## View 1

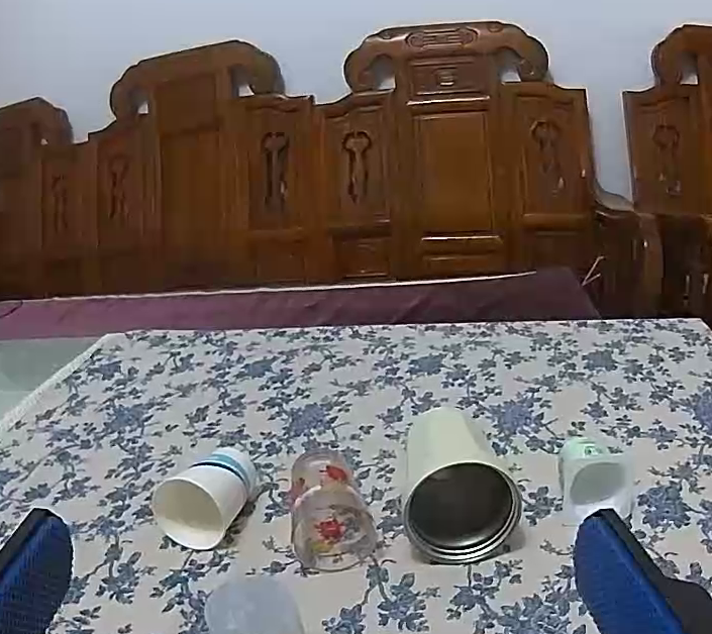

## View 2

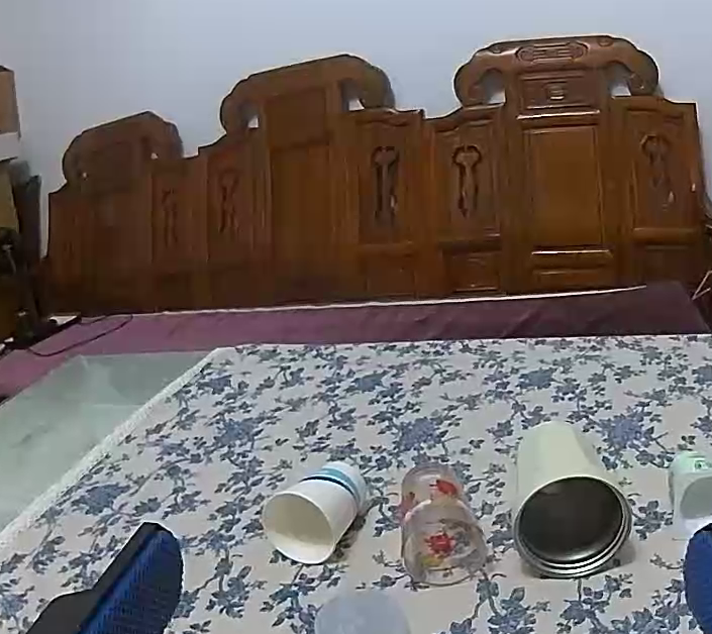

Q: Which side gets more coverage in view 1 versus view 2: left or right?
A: right
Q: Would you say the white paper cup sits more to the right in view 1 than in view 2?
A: no
